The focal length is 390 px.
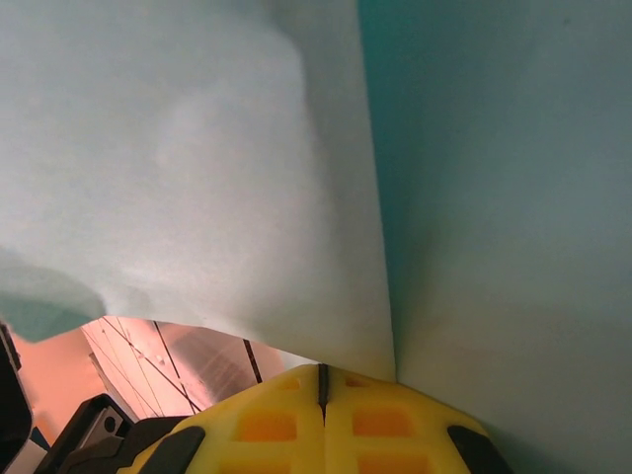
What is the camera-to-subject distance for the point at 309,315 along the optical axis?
0.310 ft

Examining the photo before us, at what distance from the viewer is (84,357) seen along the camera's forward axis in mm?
672

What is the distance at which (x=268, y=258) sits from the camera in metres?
0.094

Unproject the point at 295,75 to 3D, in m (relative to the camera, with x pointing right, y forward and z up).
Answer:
(-0.003, 0.067, 0.029)

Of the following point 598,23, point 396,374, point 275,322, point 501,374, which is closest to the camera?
point 598,23

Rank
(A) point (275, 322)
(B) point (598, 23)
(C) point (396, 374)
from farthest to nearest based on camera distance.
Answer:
(A) point (275, 322), (C) point (396, 374), (B) point (598, 23)

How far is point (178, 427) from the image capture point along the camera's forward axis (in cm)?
6.5

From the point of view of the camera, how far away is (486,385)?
0.209 feet

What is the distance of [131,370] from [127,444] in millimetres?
262

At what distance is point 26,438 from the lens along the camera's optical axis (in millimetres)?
117

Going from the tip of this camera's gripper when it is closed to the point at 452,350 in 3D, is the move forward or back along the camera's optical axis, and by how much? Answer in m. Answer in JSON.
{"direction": "back", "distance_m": 0.027}

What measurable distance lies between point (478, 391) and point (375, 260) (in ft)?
0.096

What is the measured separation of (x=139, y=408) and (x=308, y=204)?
1.524 feet

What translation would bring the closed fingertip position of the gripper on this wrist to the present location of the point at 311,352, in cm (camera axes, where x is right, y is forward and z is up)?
(-0.3, 0.6, 0.6)

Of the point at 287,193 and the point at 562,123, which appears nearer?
the point at 562,123

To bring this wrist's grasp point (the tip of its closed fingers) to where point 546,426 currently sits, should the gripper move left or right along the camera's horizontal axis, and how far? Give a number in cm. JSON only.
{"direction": "right", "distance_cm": 3.3}

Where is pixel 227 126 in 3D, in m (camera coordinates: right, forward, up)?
(-0.019, 0.082, 0.024)

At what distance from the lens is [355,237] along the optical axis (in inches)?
3.05

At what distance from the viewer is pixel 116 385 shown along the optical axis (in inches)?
21.22

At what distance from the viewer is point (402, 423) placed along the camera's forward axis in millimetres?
70

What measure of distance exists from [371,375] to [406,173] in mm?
51

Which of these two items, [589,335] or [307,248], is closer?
[589,335]

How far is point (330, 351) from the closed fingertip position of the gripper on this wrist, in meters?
0.008

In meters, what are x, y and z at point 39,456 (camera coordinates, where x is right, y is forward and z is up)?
(-0.097, 0.136, -0.076)
